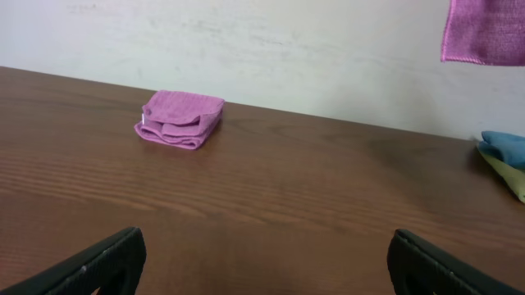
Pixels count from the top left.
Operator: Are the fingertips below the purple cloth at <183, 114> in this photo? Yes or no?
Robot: yes
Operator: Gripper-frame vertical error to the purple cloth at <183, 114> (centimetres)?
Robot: 7.0 down
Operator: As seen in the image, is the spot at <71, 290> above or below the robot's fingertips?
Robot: below
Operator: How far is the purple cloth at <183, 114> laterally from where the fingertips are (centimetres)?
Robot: 13.4 left
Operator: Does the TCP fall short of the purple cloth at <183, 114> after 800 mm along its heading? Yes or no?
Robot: no
